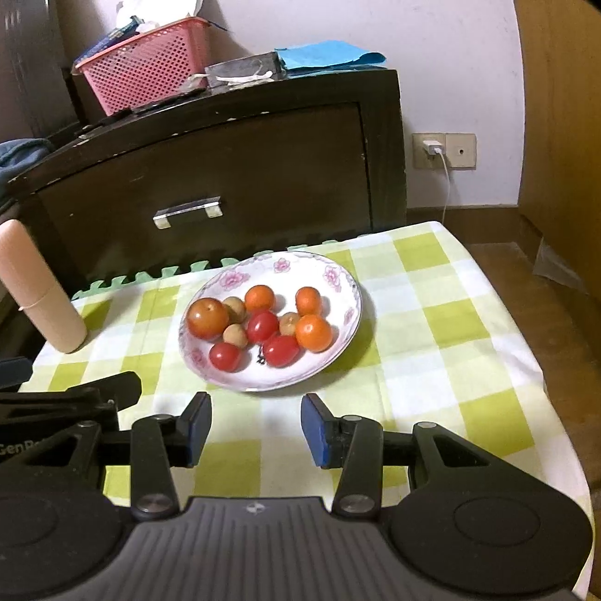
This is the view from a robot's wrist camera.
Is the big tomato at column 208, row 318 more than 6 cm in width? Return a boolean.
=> false
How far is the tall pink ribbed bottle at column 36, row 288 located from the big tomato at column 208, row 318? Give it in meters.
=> 0.214 m
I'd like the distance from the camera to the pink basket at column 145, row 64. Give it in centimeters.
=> 46.6 cm
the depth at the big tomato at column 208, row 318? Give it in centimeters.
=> 33.1 cm
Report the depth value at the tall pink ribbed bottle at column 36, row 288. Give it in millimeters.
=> 344 mm
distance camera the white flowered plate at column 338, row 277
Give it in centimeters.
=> 34.9 cm
